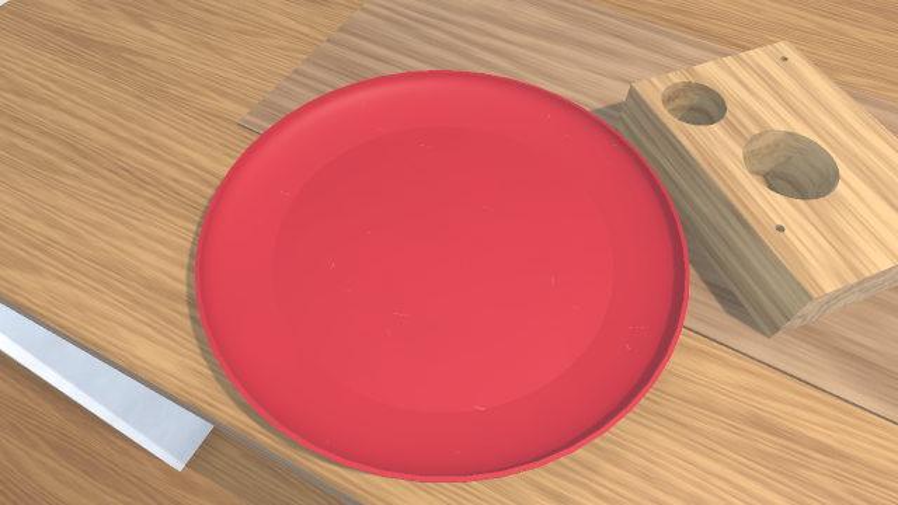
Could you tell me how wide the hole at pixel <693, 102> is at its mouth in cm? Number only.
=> 3
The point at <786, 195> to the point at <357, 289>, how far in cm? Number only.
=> 23
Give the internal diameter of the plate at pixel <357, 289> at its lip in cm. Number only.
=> 23
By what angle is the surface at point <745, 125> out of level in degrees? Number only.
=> 0
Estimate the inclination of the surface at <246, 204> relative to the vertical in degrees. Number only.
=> 69
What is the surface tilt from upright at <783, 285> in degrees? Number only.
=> 0
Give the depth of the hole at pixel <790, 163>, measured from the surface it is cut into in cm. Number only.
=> 3
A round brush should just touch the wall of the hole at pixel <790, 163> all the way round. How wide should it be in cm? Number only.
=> 5
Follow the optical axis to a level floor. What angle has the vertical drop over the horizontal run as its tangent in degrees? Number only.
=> 56
